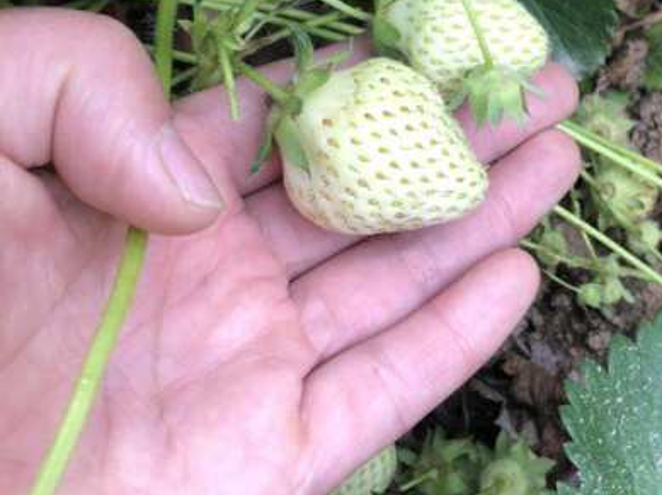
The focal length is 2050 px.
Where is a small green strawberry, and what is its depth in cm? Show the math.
Location: (376, 152)
Edge pixels: (279, 121), (485, 189)
Apparent span = √((485 − 279)² + (189 − 121)²) = 217 px
Physical span ≈ 4.0 cm
Distance = focal length × physical span / apparent span = 2050 × 4.0 / 217 = 37.8 cm
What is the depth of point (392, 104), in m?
0.373
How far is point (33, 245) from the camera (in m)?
0.370
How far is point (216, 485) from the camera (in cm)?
37.4
